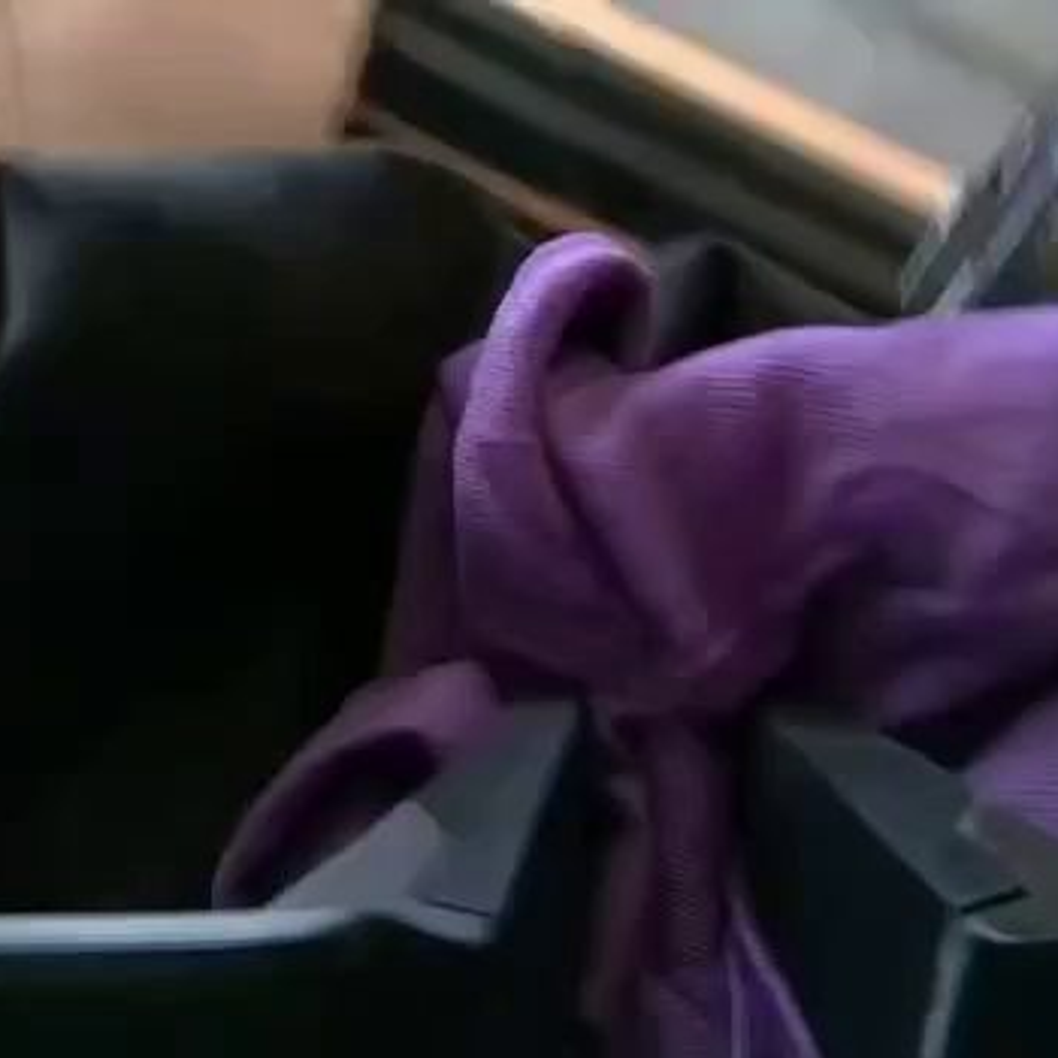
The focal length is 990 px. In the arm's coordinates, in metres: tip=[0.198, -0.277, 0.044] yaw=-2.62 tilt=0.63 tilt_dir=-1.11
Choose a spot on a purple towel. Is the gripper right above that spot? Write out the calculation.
Purple towel: pixel (866, 518)
Where the gripper would land: (673, 714)
Gap right in the image ≈ 0.015 m
Gap up in the image ≈ 0.017 m
Image right, in the arm's axes = (cos(yaw), sin(yaw)) = (cos(-2.62), sin(-2.62)) = (-0.867, -0.498)
Image up, in the arm's axes = (-sin(yaw), cos(yaw)) = (0.498, -0.867)
Move = gap right * image right + gap up * image up = 0.015 * (-0.867, -0.498) + 0.017 * (0.498, -0.867) = (-0.005, -0.022) m
Target = tip + move = (0.198, -0.277) + (-0.005, -0.022) = (0.193, -0.299) m
Length of the move = sqrt((-0.005)^2 + (-0.022)^2) = 0.023 m
Lined up (within 0.02 m)? 0.023 >= 0.02, so no
